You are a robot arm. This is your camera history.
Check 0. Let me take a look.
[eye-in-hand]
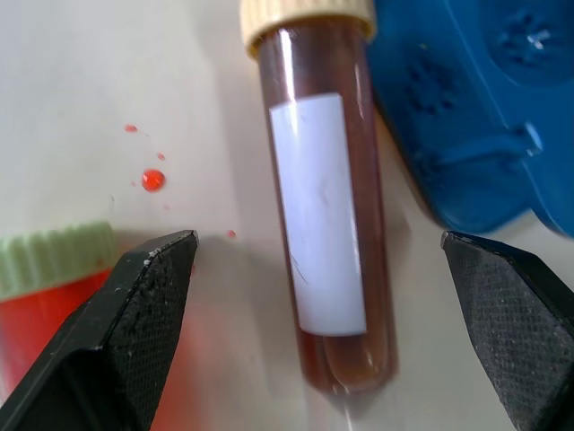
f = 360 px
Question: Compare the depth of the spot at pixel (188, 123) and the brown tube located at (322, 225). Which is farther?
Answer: spot at pixel (188, 123)

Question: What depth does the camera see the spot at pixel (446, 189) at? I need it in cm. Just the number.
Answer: 10.9

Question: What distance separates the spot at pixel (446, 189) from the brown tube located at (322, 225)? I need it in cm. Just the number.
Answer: 4.8

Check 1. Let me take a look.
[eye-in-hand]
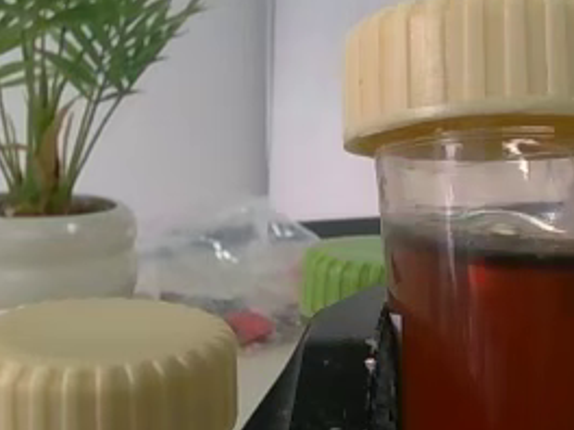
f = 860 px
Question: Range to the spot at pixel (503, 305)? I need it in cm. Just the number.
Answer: 7.1

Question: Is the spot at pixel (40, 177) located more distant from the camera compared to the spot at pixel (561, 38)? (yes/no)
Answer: yes

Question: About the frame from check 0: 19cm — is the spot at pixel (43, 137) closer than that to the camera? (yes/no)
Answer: yes

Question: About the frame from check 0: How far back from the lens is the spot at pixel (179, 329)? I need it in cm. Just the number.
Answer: 8.5

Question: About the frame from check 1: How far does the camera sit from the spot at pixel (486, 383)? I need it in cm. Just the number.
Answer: 7.1

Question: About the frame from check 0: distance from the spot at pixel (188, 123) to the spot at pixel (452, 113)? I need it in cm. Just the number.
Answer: 7.8

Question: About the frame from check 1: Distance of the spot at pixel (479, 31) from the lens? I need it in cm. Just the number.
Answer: 6.8

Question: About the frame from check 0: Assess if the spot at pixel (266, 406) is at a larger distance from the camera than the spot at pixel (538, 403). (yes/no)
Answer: yes

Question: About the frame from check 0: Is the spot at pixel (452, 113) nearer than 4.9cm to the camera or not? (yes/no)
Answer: no

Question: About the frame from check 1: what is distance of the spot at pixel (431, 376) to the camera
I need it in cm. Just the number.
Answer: 7.5

